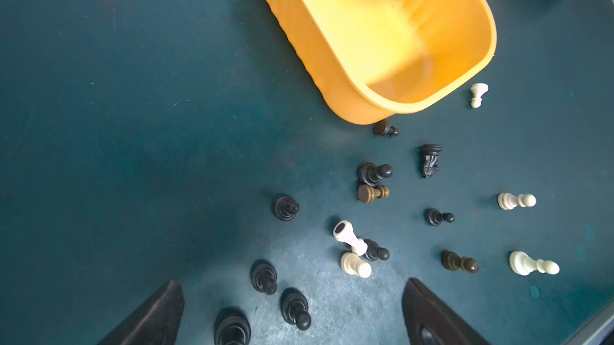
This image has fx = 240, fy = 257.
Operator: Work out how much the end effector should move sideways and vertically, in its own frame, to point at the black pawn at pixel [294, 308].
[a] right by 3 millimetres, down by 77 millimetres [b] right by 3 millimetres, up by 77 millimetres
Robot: a
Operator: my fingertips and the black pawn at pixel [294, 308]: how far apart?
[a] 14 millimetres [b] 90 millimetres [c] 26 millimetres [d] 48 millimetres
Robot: b
